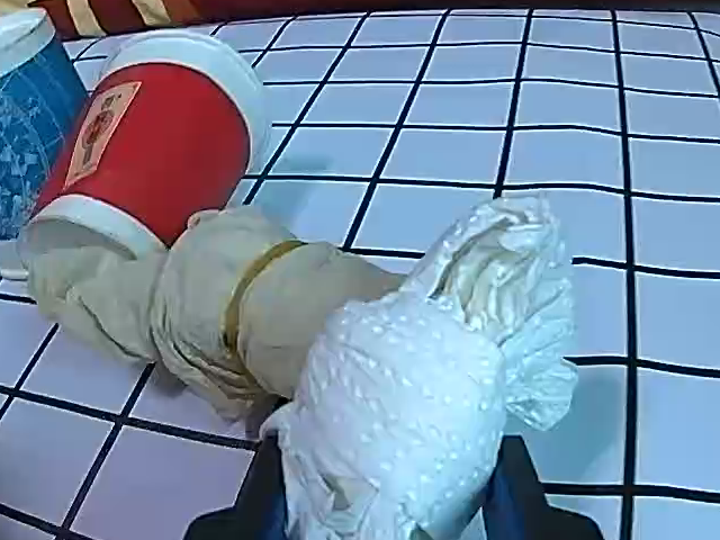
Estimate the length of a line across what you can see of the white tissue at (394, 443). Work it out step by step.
Real span ≈ 3.3 cm
Edge pixels: (296, 393), (483, 490)
Span in the image = √((483 − 296)² + (490 − 393)²) = 211 px
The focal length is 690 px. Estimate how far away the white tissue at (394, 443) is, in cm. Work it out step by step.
Depth = focal length × real span / span in the image = 690 × 3.3 / 211 = 10.8 cm
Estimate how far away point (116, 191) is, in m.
0.180
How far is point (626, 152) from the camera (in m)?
0.246
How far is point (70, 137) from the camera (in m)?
0.209
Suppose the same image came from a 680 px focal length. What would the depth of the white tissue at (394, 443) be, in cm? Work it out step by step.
Depth = focal length × real span / span in the image = 680 × 3.3 / 211 = 10.6 cm
